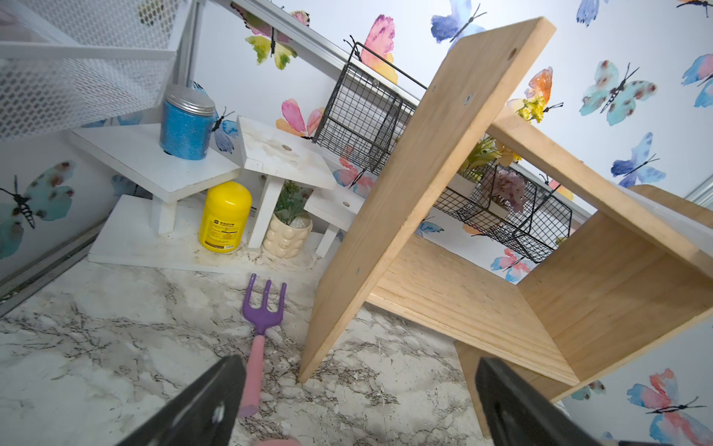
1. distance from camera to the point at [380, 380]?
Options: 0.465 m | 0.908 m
0.465 m
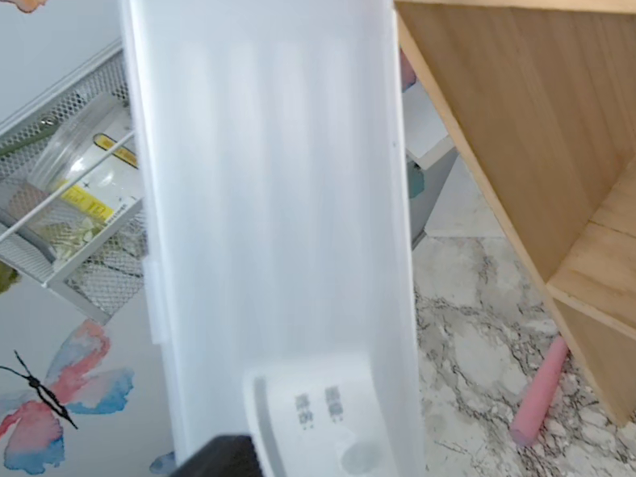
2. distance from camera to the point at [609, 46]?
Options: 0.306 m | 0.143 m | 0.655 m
0.306 m
